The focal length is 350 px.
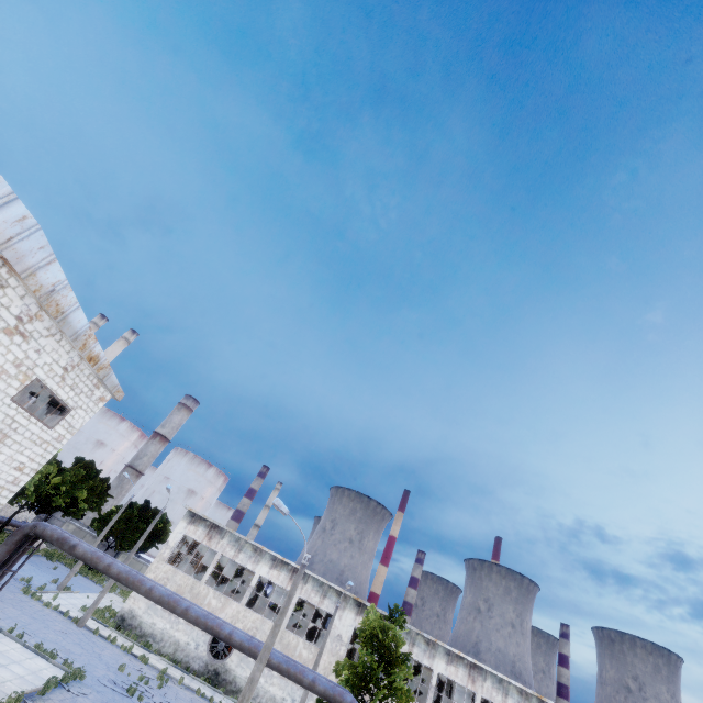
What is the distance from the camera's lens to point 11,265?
404 inches

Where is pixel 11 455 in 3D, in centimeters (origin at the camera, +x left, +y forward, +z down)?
(1297, 1341, 396)

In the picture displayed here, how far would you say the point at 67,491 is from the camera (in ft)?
127

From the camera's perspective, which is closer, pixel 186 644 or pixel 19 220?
pixel 19 220

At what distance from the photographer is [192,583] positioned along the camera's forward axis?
31500 mm

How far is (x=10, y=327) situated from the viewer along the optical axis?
37.0ft

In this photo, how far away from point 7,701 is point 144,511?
47381mm

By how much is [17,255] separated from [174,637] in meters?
33.1

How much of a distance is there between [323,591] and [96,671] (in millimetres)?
18010

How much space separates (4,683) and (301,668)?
12545 mm

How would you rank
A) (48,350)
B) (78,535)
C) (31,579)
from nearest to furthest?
(48,350) < (31,579) < (78,535)

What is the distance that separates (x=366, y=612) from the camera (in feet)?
63.2

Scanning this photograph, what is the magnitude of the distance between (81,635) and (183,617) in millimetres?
16287

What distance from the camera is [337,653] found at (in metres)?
30.7

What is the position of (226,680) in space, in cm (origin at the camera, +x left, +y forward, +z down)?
(1009, 2844, 2662)

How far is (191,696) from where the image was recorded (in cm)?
2402

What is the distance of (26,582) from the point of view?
93.6ft

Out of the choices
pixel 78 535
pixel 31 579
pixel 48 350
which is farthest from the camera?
pixel 78 535

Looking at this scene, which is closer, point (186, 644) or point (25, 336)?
point (25, 336)

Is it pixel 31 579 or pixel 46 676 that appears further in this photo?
pixel 31 579

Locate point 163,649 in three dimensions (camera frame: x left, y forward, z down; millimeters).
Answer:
(15417, 28766, 24406)

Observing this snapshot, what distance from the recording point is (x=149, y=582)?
15.9m

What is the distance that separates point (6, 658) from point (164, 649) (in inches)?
612
